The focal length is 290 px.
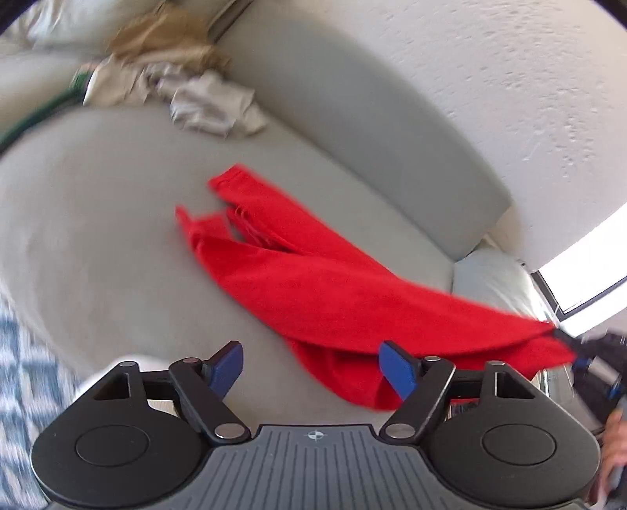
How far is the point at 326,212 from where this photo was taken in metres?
0.495

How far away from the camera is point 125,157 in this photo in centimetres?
30.7

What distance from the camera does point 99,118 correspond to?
31.0 centimetres

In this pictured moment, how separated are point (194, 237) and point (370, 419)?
0.942 ft

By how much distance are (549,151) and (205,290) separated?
0.904 meters

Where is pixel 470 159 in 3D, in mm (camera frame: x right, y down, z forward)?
(374, -282, 599)

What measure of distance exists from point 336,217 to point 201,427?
47.1cm

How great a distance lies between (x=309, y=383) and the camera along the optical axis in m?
0.296

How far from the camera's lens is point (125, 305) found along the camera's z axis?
0.728 feet

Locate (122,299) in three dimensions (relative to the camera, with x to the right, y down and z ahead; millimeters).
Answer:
(-178, 22, 222)

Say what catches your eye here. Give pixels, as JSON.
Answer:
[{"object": "bright red fabric garment", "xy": [333, 290]}]

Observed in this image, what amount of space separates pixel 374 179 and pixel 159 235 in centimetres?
50.7

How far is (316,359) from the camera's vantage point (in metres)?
0.306

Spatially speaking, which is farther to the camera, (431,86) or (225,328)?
(431,86)

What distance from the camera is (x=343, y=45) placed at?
1.728 ft

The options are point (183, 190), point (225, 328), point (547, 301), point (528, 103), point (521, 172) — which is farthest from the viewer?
point (547, 301)

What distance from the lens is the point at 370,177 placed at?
2.113 ft

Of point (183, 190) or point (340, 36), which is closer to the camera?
point (183, 190)
